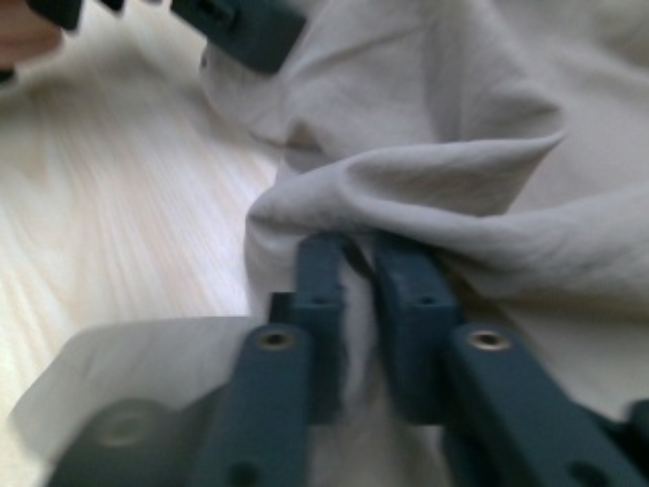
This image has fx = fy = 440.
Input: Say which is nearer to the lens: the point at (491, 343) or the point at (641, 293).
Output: The point at (491, 343)
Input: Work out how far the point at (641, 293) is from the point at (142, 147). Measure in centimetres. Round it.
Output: 18 cm
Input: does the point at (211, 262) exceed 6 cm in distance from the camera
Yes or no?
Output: Yes
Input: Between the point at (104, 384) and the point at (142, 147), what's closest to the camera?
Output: The point at (104, 384)
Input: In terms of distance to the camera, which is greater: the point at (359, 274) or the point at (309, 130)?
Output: The point at (309, 130)
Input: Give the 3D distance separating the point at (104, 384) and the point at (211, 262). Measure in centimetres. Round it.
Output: 5 cm
